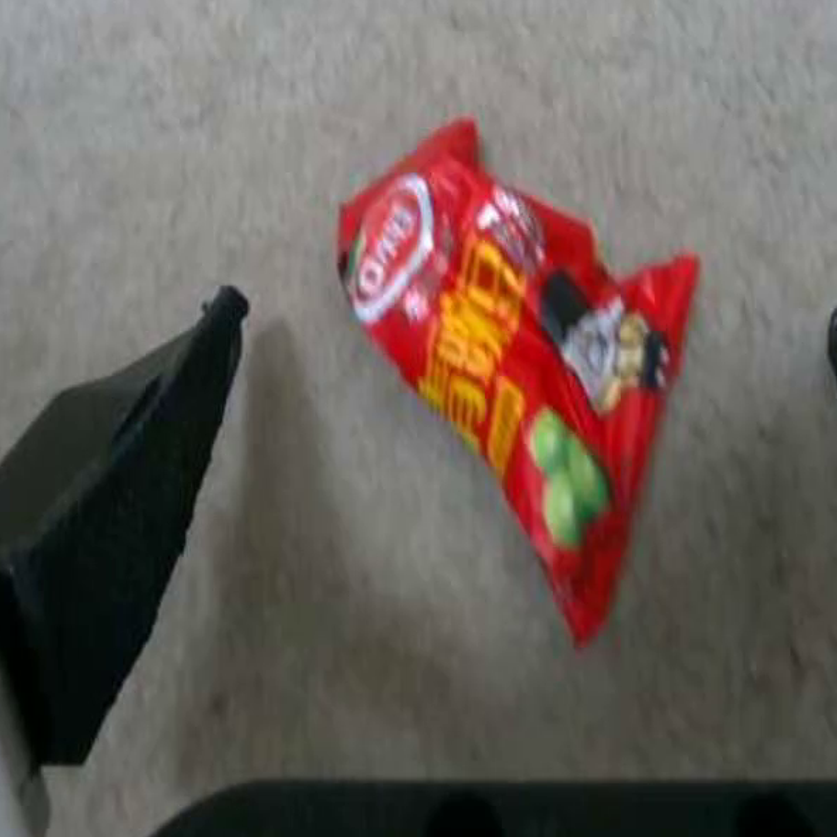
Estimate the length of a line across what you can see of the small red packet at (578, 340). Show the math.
Physical size ≈ 4.8 cm
Edge pixels: (454, 425), (696, 261)
Size in pixels = √((696 − 454)² + (425 − 261)²) = 292 px
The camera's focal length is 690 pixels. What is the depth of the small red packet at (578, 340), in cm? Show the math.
Distance from the camera = focal length × physical size ÷ size in pixels = 690 × 4.8 ÷ 292 = 11.3 cm
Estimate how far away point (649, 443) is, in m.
0.114
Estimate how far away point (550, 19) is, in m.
0.143
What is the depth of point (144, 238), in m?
0.136
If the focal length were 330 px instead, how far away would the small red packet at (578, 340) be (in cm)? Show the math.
Distance from the camera = focal length × physical size ÷ size in pixels = 330 × 4.8 ÷ 292 = 5.4 cm
